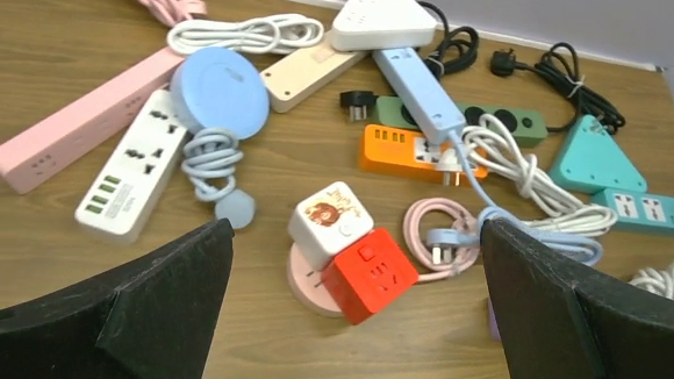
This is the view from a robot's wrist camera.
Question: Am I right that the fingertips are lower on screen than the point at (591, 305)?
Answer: No.

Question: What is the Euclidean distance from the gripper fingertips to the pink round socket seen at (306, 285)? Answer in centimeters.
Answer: Approx. 30.0 centimeters.

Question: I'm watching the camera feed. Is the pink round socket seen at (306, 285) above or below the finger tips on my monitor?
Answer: Below.

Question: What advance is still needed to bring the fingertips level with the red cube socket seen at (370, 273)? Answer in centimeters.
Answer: Approx. 10.2 centimeters.

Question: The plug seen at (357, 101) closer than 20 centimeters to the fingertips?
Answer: No.

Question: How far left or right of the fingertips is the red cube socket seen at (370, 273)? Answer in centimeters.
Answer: Right: 0.2 centimeters.

